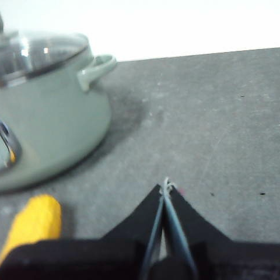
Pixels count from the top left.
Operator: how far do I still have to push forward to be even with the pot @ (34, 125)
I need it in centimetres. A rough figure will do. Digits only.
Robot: 16
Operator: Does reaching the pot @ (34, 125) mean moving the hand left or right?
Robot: left
